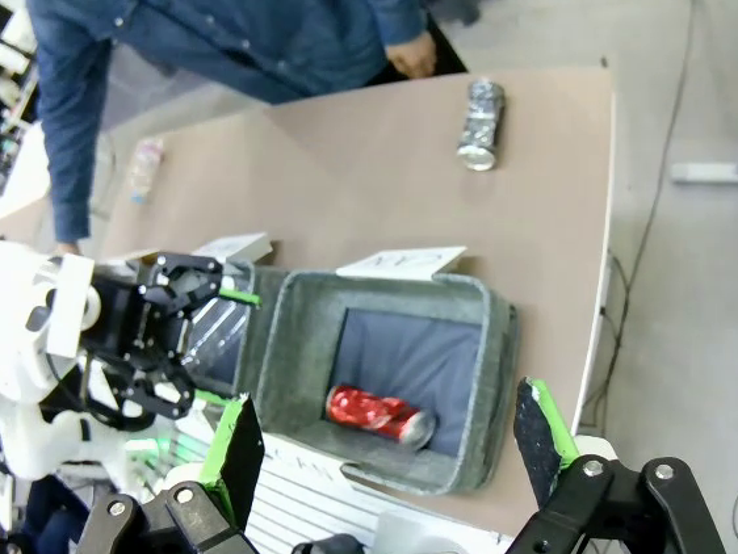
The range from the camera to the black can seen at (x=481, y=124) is 58.5cm.
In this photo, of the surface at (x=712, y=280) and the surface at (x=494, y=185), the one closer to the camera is the surface at (x=494, y=185).
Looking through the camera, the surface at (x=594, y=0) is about 152.4cm away.
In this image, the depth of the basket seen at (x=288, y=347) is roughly 62.7cm.
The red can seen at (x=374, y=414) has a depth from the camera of 54.9cm.
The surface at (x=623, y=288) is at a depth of 126.4cm.
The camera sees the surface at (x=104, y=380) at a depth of 83.8cm.
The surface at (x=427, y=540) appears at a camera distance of 59.6cm.
